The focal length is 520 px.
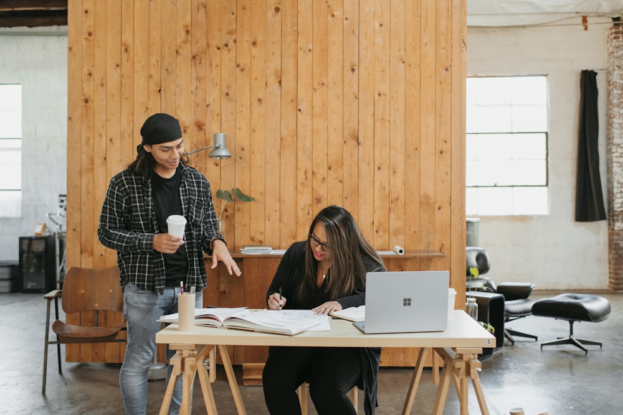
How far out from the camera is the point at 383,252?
3939 millimetres

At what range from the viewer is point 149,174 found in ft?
8.36

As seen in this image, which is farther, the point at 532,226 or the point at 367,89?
the point at 532,226

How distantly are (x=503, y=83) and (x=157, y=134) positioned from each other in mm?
7044

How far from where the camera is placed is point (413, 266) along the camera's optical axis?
3.99 metres

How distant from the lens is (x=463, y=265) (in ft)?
13.3

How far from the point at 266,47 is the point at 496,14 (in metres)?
4.72

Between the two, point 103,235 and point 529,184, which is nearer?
point 103,235

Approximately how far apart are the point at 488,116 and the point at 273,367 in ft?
22.7

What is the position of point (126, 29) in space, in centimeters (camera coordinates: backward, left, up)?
(-410, 145, 139)

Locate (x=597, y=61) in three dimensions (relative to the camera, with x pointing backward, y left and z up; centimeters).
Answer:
(-795, -435, 221)

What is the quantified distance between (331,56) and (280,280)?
214 cm

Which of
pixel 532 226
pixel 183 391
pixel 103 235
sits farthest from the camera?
pixel 532 226

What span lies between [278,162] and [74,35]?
6.14 ft

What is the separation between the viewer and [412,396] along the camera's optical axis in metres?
2.45

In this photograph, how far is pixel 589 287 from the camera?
313 inches

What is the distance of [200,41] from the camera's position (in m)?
4.11

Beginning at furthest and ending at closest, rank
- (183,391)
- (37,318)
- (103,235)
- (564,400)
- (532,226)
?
(532,226)
(37,318)
(564,400)
(103,235)
(183,391)

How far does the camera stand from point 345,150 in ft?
13.5

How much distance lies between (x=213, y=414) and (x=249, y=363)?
5.39 ft

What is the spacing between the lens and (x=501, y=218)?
805cm

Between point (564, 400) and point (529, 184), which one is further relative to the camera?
point (529, 184)

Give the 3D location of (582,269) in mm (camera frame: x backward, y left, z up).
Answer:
(-7965, -4128, -948)
